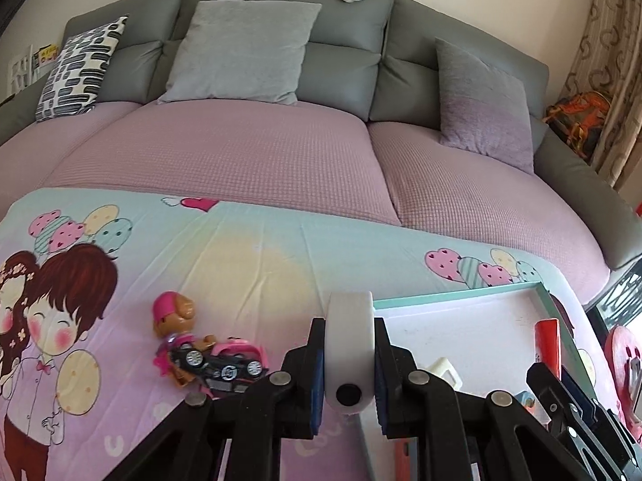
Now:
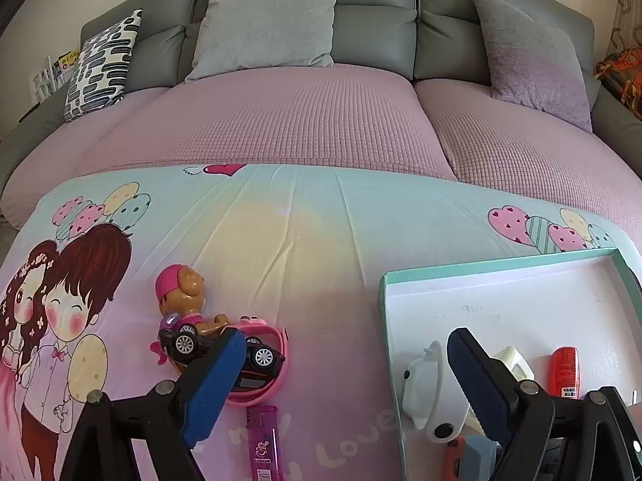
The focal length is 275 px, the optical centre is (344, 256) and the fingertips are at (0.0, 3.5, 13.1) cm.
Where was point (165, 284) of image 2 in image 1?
[163, 308]
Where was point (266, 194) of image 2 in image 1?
[240, 232]
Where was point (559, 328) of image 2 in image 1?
[485, 347]
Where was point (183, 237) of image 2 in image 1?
[168, 266]
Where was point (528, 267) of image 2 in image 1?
[458, 299]
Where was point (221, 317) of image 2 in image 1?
[210, 338]
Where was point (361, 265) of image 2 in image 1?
[321, 297]
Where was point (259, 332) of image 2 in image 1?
[243, 350]
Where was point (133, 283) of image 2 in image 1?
[122, 304]
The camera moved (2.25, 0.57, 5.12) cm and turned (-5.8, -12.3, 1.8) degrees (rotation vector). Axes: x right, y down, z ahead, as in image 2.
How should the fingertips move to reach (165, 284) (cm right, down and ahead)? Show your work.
In image 1: (163, 308)
Lens distortion: large, but it mostly cancels out here
With the camera's turn undone = (163, 308) rotated by (5.8, 12.3, -1.8) degrees = (241, 280)
Shift in x = 241 - 165 = 76 px
Pixels from centre = 241 - 344 = -103 px
Depth = (focal length · move right - pixels from centre · move ahead) / shift = (275 · 2.25 - (-103) · 5.12) / 76 = (618.75 - (-527.36)) / 76 = 1146.11 / 76 = 15.1 cm
Right of the camera ≈ -11.7 cm
Down from the camera ≈ 1.8 cm
From the fingertips = (right, down, depth) - fingertips = (-11.7, 1.8, 15.1) - (0.0, 3.5, 13.1) = (-11.7, -1.7, 2.0) cm
Between the fingers? no
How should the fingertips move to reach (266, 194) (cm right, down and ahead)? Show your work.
In image 1: (240, 232)
Lens distortion: too large to triangulate
Depth by eye ≈ 26.1 cm
Right of the camera ≈ -7.7 cm
Down from the camera ≈ -6.2 cm
From the fingertips = (right, down, depth) - fingertips = (-7.7, -6.2, 26.1) - (0.0, 3.5, 13.1) = (-7.7, -9.7, 13.0) cm
Between the fingers? no
